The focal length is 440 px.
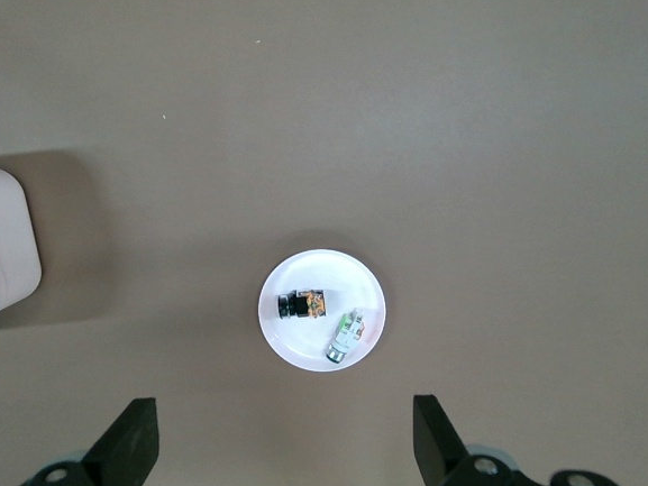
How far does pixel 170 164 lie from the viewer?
620mm

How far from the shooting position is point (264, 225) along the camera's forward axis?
631 mm

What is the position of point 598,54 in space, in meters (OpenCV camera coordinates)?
(0.369, -0.254, 0.591)

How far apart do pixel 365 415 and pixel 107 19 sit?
0.689m

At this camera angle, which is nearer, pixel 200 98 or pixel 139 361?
pixel 200 98

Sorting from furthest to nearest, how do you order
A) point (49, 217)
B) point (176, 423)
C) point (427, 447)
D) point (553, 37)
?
point (176, 423) → point (49, 217) → point (553, 37) → point (427, 447)

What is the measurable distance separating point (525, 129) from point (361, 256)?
0.287m

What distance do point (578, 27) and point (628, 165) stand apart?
20.0cm

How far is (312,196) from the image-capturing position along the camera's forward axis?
2.049 feet

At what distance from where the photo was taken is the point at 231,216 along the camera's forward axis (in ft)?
2.067

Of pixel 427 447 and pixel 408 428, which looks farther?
pixel 408 428

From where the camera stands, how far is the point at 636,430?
67.0 centimetres

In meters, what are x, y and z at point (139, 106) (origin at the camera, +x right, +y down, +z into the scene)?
(-0.261, -0.194, 0.608)

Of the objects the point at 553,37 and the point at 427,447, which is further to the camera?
the point at 553,37

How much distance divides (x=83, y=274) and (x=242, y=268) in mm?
243

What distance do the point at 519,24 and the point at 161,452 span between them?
2.718ft

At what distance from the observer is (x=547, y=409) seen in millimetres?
667

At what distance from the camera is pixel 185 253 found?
63.9 cm

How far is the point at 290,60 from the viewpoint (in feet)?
1.959

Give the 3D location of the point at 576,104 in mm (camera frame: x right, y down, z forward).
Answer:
(346, -189, 601)

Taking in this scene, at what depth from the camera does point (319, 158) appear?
2.022 ft

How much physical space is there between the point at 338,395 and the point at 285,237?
0.259 m

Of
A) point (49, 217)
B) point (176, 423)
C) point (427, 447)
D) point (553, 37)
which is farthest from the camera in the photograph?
point (176, 423)
